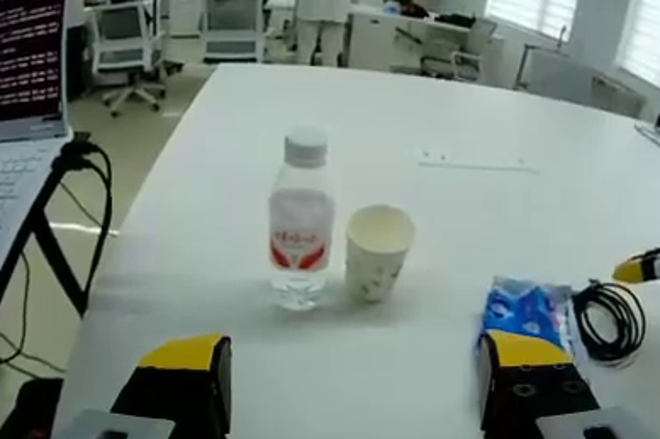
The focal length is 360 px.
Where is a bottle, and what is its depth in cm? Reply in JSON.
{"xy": [302, 207], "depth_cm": 27.4}
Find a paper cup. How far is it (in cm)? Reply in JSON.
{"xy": [379, 229], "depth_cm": 34.0}
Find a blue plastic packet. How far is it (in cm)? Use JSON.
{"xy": [521, 305], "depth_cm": 33.5}
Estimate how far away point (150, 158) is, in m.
1.918
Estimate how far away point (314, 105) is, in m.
0.811
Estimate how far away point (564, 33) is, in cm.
304.9
